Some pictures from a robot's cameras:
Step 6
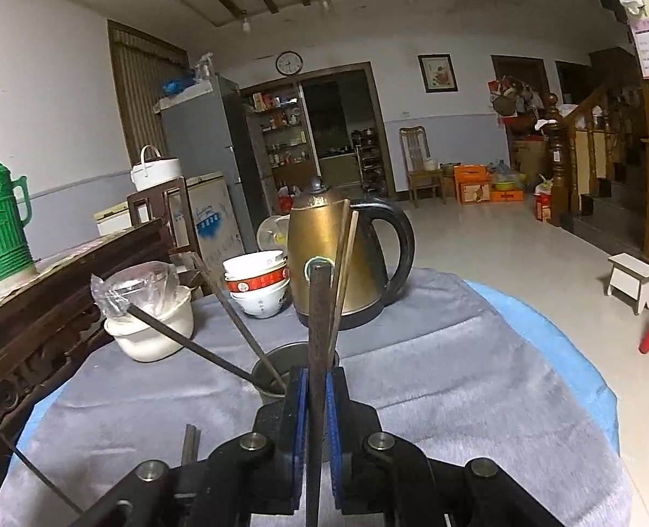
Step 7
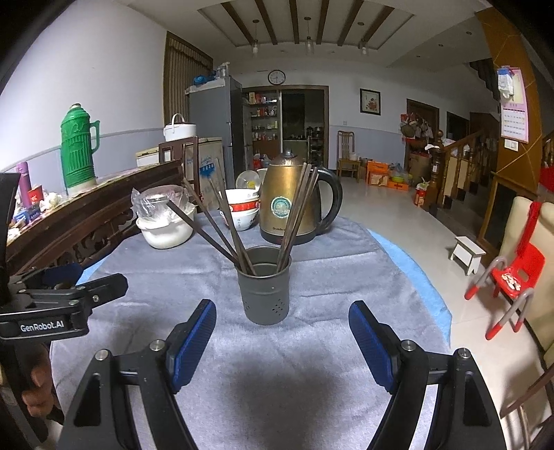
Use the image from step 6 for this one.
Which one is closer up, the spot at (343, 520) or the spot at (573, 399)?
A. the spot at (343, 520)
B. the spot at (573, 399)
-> A.
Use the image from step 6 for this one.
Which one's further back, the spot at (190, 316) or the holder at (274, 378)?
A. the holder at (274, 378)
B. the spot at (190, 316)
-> B.
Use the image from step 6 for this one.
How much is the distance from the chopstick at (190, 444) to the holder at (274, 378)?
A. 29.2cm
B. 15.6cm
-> B.
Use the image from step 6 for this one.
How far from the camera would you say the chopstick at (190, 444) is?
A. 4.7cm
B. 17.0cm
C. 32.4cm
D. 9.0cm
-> C.
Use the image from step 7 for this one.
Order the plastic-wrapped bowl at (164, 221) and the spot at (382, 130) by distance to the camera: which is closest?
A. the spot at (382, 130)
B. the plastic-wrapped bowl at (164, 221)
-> B.
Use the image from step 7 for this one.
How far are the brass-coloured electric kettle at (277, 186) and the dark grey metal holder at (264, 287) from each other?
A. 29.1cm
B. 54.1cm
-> A.
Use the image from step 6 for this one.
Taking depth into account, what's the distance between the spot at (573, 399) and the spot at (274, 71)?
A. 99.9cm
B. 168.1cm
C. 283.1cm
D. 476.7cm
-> D.
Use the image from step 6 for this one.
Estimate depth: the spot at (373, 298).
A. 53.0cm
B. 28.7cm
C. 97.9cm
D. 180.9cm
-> A.
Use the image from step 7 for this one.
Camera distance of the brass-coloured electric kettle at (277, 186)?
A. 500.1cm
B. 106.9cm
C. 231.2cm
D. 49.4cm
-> D.
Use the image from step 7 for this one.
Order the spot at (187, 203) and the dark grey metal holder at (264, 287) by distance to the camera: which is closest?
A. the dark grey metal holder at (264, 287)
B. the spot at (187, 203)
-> A.
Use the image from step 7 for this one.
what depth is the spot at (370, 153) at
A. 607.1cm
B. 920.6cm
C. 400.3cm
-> C.
